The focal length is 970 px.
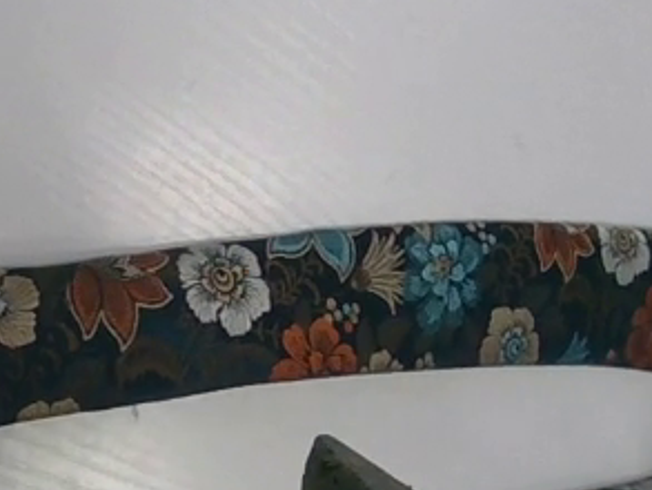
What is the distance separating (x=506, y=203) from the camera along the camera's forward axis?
11.84 inches

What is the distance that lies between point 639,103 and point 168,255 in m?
0.177

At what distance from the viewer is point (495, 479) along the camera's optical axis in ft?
1.092

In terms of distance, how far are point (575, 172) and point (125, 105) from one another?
0.161 m

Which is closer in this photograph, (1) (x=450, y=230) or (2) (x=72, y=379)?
(2) (x=72, y=379)

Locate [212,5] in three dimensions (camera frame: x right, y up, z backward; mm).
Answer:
(-26, 52, -216)

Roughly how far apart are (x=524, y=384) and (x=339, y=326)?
102 millimetres

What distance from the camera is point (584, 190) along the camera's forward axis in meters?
0.324

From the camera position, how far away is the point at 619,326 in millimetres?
333

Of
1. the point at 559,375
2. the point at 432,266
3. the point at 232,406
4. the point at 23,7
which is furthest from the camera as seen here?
the point at 559,375

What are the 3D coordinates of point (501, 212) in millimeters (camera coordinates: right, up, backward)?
(48, 8, -301)

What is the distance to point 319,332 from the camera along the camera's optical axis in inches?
9.59

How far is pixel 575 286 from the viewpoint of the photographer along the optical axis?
1.031 feet

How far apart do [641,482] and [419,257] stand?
176 mm

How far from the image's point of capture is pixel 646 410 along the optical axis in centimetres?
38.4

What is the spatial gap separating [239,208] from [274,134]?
1.9 cm

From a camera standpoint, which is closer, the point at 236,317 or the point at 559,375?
the point at 236,317

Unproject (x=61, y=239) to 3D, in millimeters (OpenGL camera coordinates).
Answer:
(-57, 2, -202)

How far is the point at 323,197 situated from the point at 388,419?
0.075m

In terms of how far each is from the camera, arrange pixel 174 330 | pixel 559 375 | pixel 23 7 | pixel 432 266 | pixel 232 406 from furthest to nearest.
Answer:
1. pixel 559 375
2. pixel 432 266
3. pixel 232 406
4. pixel 174 330
5. pixel 23 7

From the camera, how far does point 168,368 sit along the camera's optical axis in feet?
0.697

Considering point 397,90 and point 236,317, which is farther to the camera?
point 397,90

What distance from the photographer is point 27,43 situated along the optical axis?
0.188 meters
